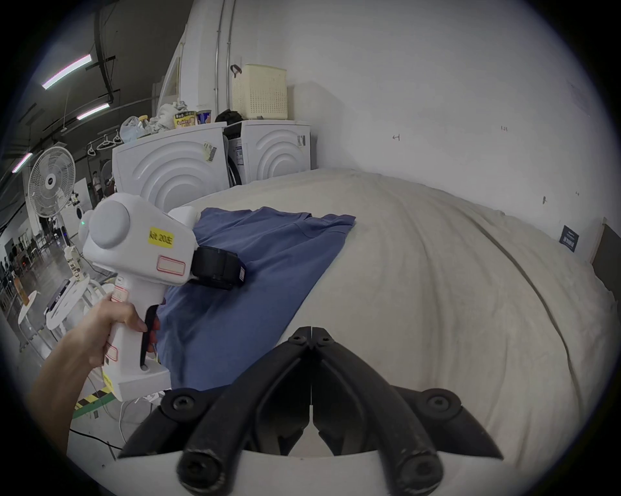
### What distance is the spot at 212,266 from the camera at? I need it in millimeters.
192

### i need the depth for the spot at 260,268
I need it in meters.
0.278

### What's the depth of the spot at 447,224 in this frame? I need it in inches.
15.7

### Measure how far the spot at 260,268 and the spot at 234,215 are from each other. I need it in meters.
0.251

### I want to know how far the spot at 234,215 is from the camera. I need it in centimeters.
46.0

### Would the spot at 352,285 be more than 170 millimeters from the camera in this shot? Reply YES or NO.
YES

